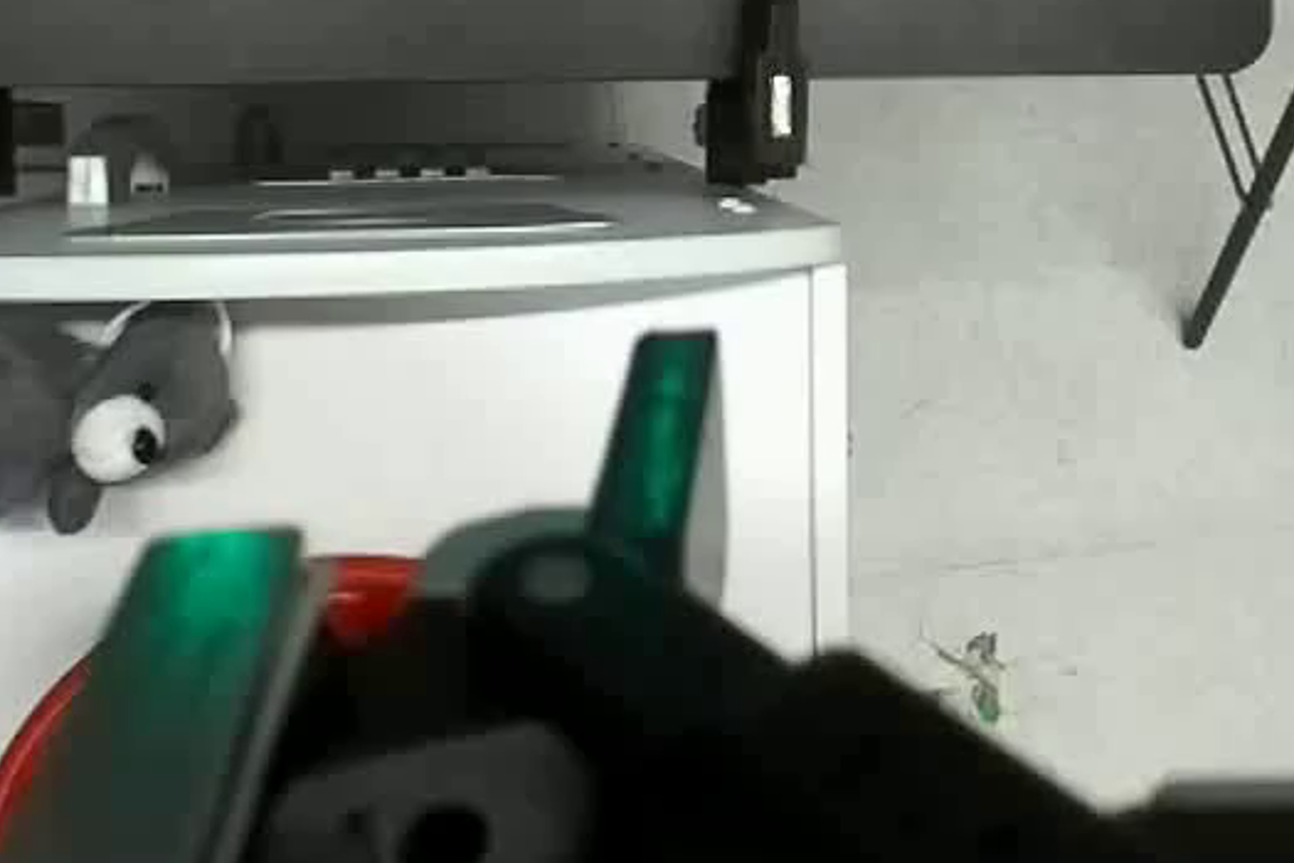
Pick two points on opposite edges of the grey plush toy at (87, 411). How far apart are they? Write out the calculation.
Physical size: about 4.1 cm
Edges: (87, 341), (87, 523)
Size in the image = 523 - 341 = 182 px
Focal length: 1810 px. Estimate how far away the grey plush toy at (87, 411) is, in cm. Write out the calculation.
Depth = focal length * physical size / size in the image = 1810 * 4.1 / 182 = 40.8 cm
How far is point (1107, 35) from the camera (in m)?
0.604
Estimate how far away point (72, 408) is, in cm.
40.5
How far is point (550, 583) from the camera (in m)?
0.113
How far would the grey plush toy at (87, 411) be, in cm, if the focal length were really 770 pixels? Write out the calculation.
Depth = focal length * physical size / size in the image = 770 * 4.1 / 182 = 17.3 cm
